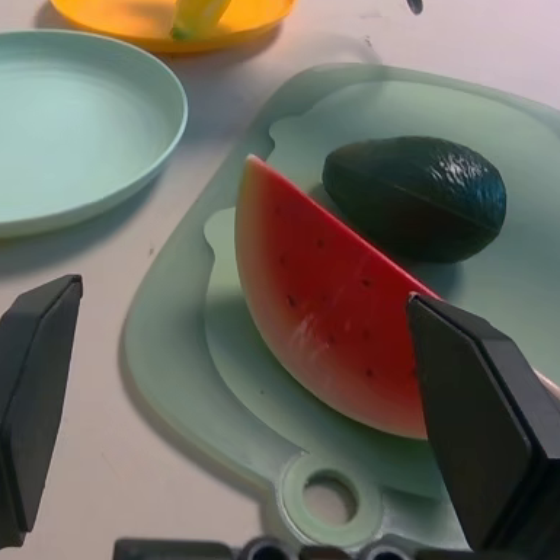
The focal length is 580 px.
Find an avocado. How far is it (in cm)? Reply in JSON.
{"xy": [424, 198], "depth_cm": 24.2}
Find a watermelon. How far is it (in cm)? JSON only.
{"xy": [328, 297], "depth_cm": 19.8}
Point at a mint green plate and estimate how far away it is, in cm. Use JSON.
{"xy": [13, 133], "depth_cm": 33.5}
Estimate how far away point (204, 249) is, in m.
0.271
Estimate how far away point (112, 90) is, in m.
0.367
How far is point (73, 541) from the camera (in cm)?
18.2
